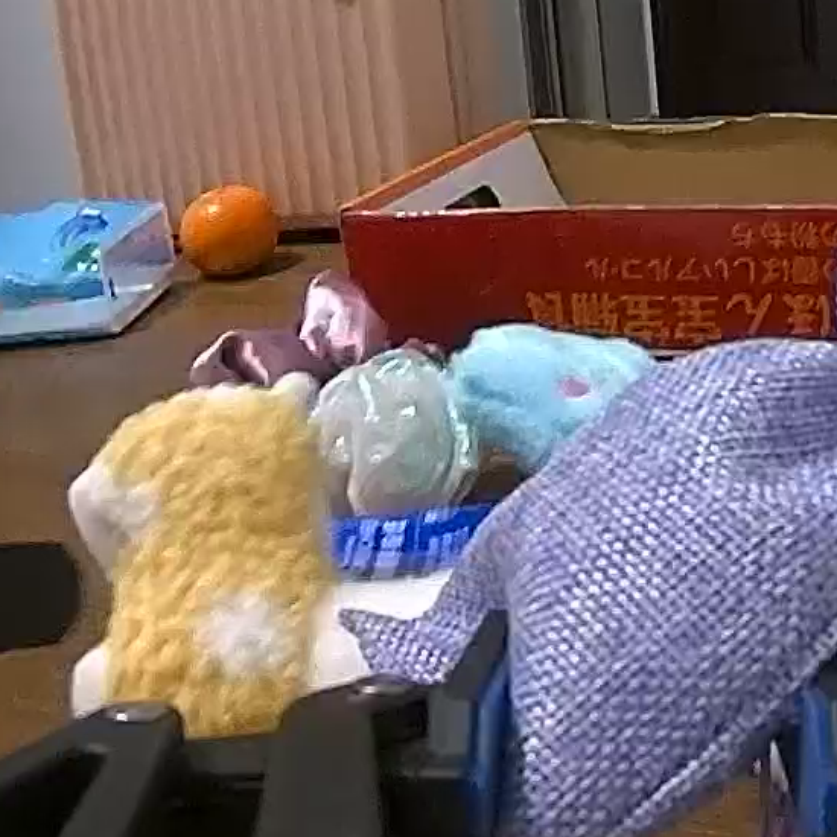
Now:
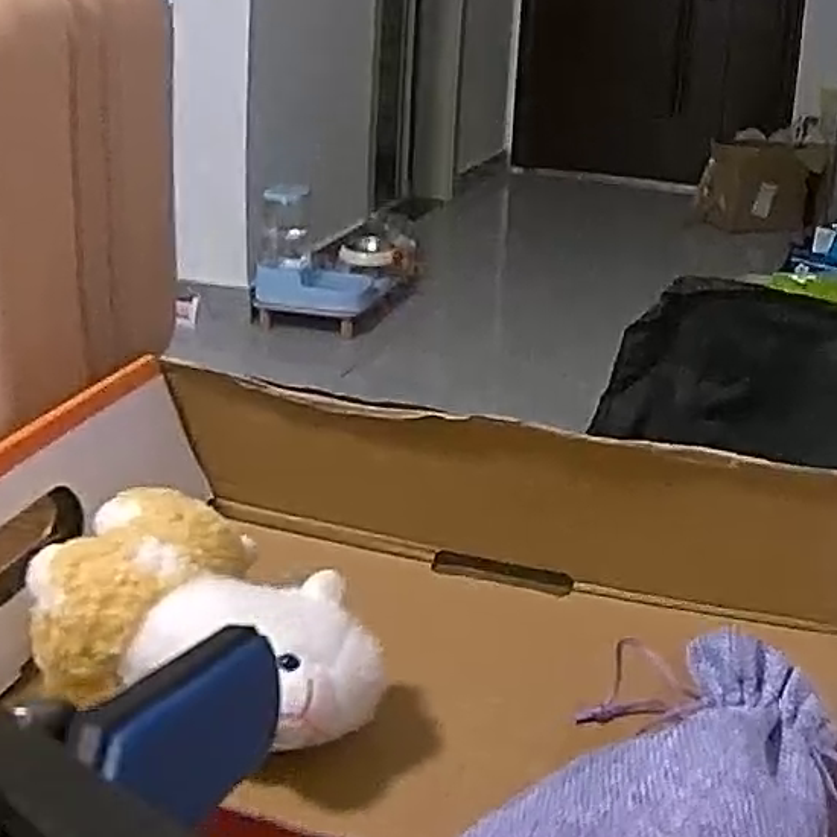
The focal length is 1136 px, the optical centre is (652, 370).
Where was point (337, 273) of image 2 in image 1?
hidden
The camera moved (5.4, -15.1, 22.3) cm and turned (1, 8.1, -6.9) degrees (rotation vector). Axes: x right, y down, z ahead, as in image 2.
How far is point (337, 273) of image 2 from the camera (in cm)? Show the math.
Same point in image 1: hidden, so can't triangulate
Depth by eye ≈ 284.1 cm
